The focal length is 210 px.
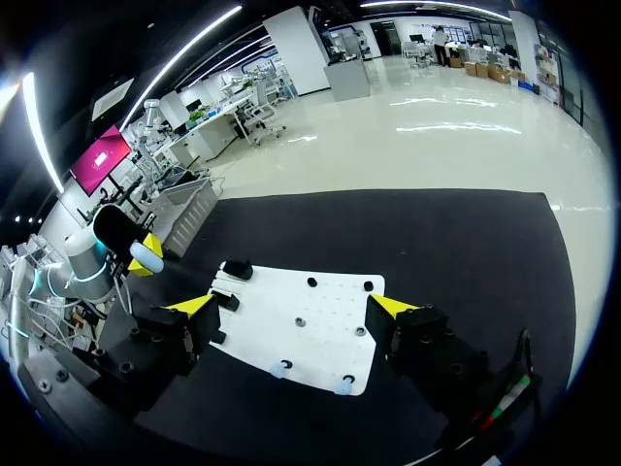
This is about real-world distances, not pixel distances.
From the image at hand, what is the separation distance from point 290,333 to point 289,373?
5.6 centimetres

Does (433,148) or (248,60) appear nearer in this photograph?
(433,148)

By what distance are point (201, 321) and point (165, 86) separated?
22.002 feet

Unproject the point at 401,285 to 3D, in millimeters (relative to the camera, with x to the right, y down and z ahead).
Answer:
(135, 78, 240)

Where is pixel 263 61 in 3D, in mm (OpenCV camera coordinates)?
(-1028, -4798, 4470)

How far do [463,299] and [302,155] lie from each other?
2.24m

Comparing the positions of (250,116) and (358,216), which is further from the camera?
(250,116)

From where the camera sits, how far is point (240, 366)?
0.776 feet

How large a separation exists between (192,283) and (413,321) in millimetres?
427

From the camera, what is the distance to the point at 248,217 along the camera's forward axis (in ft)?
1.52

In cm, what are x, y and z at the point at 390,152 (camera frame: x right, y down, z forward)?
(84.6, -68.3, 167.9)

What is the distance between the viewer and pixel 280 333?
252 mm

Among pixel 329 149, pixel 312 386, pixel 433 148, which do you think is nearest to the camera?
pixel 312 386

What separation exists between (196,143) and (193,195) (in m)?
3.60

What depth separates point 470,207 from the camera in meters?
0.26

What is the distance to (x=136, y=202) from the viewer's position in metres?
1.56

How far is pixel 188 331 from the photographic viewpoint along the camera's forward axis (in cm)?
6.9

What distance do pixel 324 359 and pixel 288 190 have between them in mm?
1722

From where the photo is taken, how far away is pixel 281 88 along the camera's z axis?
443.5 centimetres

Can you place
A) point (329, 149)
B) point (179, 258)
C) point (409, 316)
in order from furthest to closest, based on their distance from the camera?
point (329, 149) → point (179, 258) → point (409, 316)

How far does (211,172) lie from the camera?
3055 millimetres

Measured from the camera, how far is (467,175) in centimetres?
115.9

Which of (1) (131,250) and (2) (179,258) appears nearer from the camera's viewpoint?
(1) (131,250)
